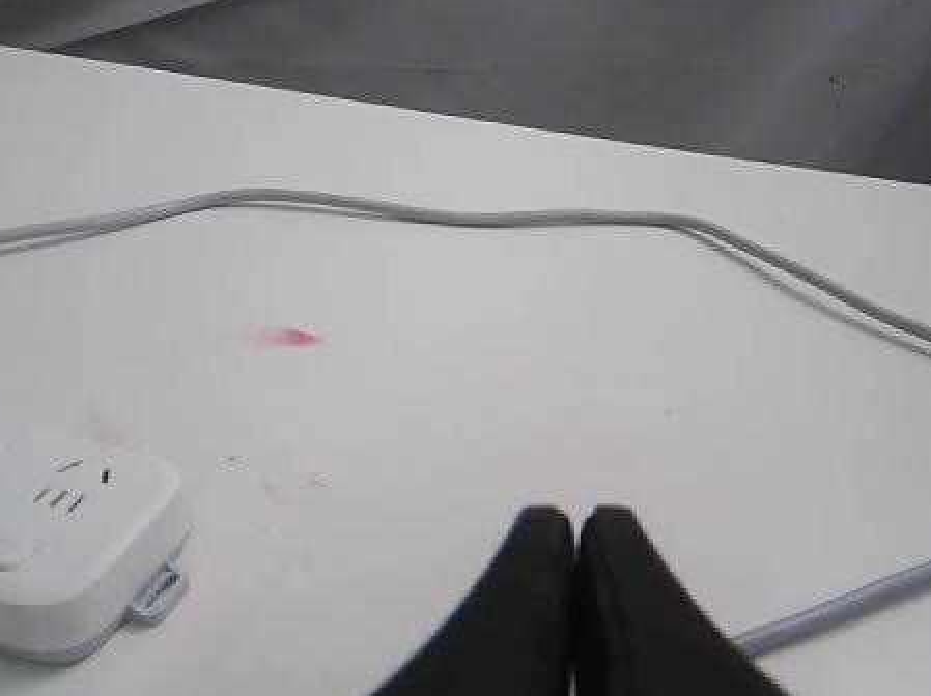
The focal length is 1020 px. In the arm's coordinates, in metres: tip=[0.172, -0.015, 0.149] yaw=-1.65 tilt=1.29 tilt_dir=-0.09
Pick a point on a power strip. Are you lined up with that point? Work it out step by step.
Power strip: at (40, 539)
Where the gripper would land if it went straight down: below the picture
Gap right in the picture ≈ -0.151 m
Gap up in the picture ≈ 0.145 m
Picture right, in the arm's axes = (cos(yaw), sin(yaw)) = (cos(-1.65), sin(-1.65)) = (-0.079, -0.997)
Picture up, in the arm's axes = (-sin(yaw), cos(yaw)) = (0.997, -0.079)
Move = gap right * picture right + gap up * picture up = -0.151 * (-0.079, -0.997) + 0.145 * (0.997, -0.079) = (0.156, 0.139) m
Target = tip + move = (0.172, -0.015) + (0.156, 0.139) = (0.328, 0.124) m
Distance to move = sqrt(0.156^2 + 0.139^2) = 0.209 m
Lined up (within 0.02 m)? 0.209 >= 0.02, so no
